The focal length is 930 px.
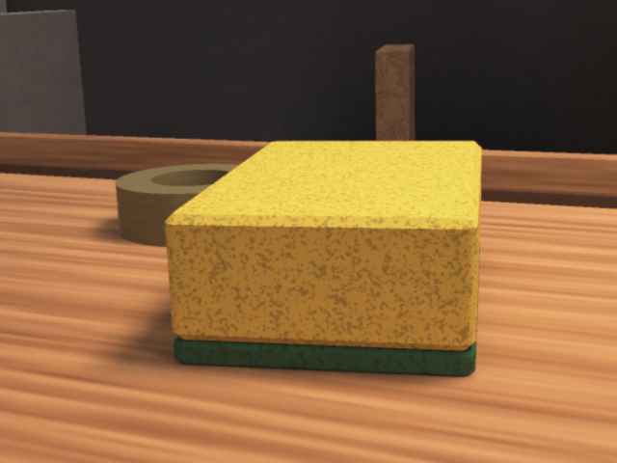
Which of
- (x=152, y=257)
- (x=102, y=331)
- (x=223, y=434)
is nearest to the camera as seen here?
(x=223, y=434)

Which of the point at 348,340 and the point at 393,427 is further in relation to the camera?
the point at 348,340

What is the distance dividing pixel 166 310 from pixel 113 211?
13.2cm

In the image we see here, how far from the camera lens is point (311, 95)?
363.2 cm

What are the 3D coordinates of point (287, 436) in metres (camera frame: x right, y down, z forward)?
(-0.004, 0.040, 0.184)

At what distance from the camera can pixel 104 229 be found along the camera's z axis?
35.4cm

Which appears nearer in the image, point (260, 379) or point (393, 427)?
point (393, 427)

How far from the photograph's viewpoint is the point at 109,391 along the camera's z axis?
0.21 metres

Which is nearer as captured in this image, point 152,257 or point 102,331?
point 102,331

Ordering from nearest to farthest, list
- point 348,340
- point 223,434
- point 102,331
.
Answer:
point 223,434 < point 348,340 < point 102,331

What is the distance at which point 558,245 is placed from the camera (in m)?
0.31

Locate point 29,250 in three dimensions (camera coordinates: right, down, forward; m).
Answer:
(-0.098, 0.007, 0.327)

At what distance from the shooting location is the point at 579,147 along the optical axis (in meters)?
3.22

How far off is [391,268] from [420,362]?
2.3cm

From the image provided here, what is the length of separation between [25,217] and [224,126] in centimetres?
350.2

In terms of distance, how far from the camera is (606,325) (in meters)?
0.24

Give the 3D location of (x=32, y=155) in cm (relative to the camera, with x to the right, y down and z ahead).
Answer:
(-19.5, -5.4, 66.1)

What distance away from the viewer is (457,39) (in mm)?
3321

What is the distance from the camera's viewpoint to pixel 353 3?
3.47 metres

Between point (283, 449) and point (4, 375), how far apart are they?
78mm

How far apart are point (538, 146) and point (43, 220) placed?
10.052 ft

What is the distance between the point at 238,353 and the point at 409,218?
0.05 meters

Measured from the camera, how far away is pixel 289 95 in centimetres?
367.5
